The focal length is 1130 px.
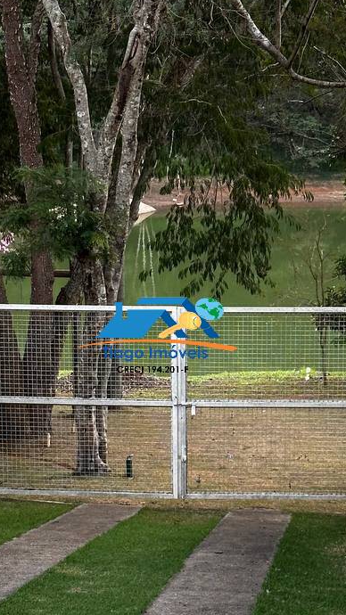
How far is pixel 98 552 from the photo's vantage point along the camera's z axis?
27.4ft

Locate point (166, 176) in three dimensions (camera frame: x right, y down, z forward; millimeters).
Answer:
(-105, -2048, 17593)

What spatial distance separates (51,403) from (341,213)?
25.8 metres

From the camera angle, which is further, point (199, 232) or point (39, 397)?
point (199, 232)

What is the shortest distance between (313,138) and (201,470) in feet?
33.3

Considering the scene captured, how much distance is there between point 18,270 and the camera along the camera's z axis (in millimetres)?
15777

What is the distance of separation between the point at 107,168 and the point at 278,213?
5.47m

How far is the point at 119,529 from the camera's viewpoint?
9342 millimetres

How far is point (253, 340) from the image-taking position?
10522 millimetres

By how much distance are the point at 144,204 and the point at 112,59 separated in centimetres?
1361

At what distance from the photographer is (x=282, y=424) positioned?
10478 mm

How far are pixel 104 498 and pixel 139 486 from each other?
1.18 feet

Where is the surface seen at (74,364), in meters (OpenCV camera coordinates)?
(-0.97, 0.56, 11.03)

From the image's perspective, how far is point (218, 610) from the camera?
676 centimetres

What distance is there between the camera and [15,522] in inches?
376

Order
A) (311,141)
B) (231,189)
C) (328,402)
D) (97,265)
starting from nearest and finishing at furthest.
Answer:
(328,402) → (97,265) → (231,189) → (311,141)

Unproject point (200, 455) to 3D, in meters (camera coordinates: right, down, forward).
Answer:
(0.27, 1.47, 11.12)

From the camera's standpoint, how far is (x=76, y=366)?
1100 cm

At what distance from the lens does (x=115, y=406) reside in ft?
37.3

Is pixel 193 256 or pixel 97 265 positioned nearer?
pixel 97 265

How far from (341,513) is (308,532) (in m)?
1.13

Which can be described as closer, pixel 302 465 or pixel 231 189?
pixel 302 465

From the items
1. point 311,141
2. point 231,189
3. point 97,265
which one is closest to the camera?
point 97,265
